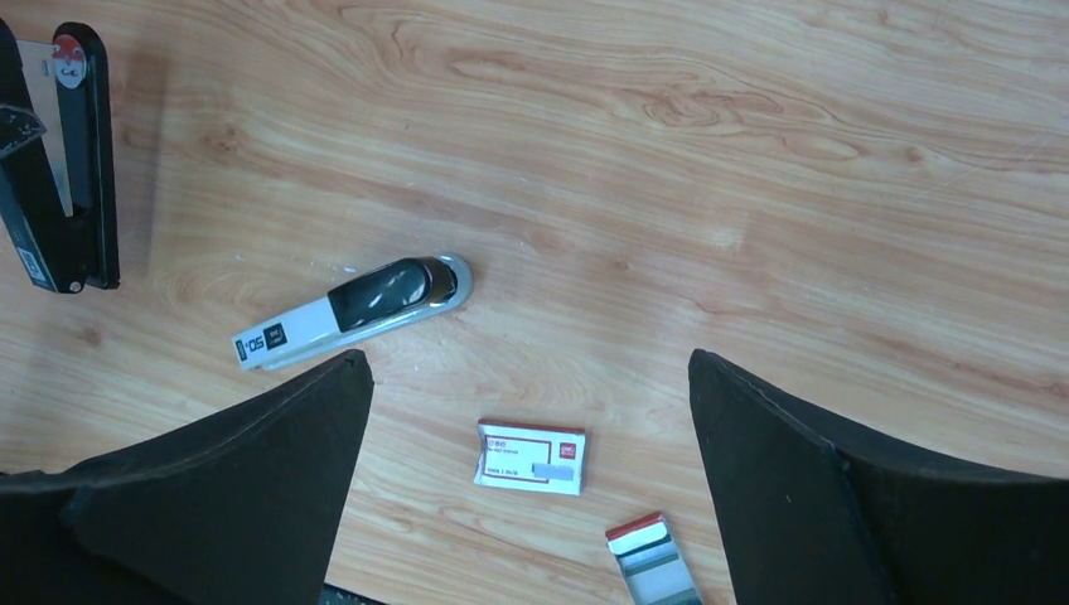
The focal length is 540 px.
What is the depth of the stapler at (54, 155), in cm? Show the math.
Physical span ≈ 13.7 cm
Opposite edges: (49, 43), (62, 291)
Apparent span = √((62 - 49)² + (291 - 43)²) = 248 px
Distance = focal length × physical span / apparent span = 540 × 13.7 / 248 = 29.8 cm
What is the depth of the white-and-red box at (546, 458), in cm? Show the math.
Physical span ≈ 6.4 cm
Opposite edges: (481, 452), (583, 462)
Apparent span = √((583 - 481)² + (462 - 452)²) = 102 px
Distance = focal length × physical span / apparent span = 540 × 6.4 / 102 = 33.9 cm
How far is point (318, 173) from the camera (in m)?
0.358
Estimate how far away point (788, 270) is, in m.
0.328
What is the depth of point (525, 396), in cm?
34.8
